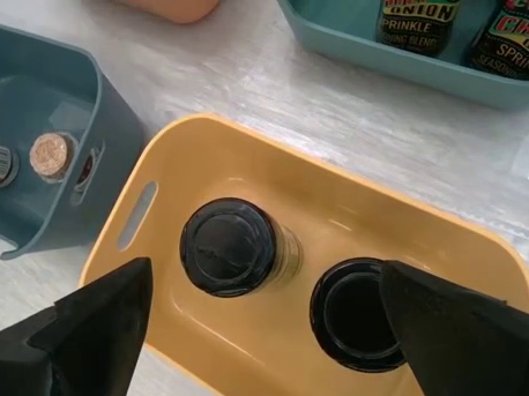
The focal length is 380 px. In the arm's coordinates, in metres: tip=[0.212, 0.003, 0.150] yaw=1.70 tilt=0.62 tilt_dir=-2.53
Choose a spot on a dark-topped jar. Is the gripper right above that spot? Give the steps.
Dark-topped jar: pixel (240, 249)
Where the gripper would land: (317, 275)
Error right in the picture ≈ -0.021 m
Error up in the picture ≈ 0.010 m
Picture right, in the arm's axes = (cos(yaw), sin(yaw)) = (cos(1.70), sin(1.70)) = (-0.129, 0.992)
Picture up, in the arm's axes = (-sin(yaw), cos(yaw)) = (-0.992, -0.129)
Move = error right × picture right + error up × picture up = -0.021 × (-0.129, 0.992) + 0.010 × (-0.992, -0.129) = (-0.007, -0.022) m
Goal = tip + move = (0.212, 0.003) + (-0.007, -0.022) = (0.205, -0.019) m
Distance to move = √((-0.007)² + (-0.022)²) = 0.023 m
Lined up (within 0.02 m)? 0.023 ≥ 0.02, so no
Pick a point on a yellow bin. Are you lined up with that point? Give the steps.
Yellow bin: pixel (240, 342)
Where the gripper would land: (317, 275)
Error right in the picture ≈ -0.052 m
Error up in the picture ≈ -0.045 m
Picture right, in the arm's axes = (cos(yaw), sin(yaw)) = (cos(1.70), sin(1.70)) = (-0.129, 0.992)
Picture up, in the arm's axes = (-sin(yaw), cos(yaw)) = (-0.992, -0.129)
Move = error right × picture right + error up × picture up = -0.052 × (-0.129, 0.992) + (-0.045) × (-0.992, -0.129) = (0.051, -0.046) m
Goal = tip + move = (0.212, 0.003) + (0.051, -0.046) = (0.263, -0.043) m
Distance to move = √(0.051² + (-0.046)²) = 0.069 m
Lined up (within 0.02 m)? 0.069 ≥ 0.02, so no
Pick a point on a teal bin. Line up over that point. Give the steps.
Teal bin: pixel (16, 87)
Where the gripper would land: (317, 275)
Error right in the picture ≈ -0.268 m
Error up in the picture ≈ 0.172 m
Picture right, in the arm's axes = (cos(yaw), sin(yaw)) = (cos(1.70), sin(1.70)) = (-0.129, 0.992)
Picture up, in the arm's axes = (-sin(yaw), cos(yaw)) = (-0.992, -0.129)
Move = error right × picture right + error up × picture up = -0.268 × (-0.129, 0.992) + 0.172 × (-0.992, -0.129) = (-0.136, -0.288) m
Goal = tip + move = (0.212, 0.003) + (-0.136, -0.288) = (0.076, -0.285) m
Distance to move = √((-0.136)² + (-0.288)²) = 0.318 m
Lined up before the move (within 0.02 m)? 0.318 ≥ 0.02, so no
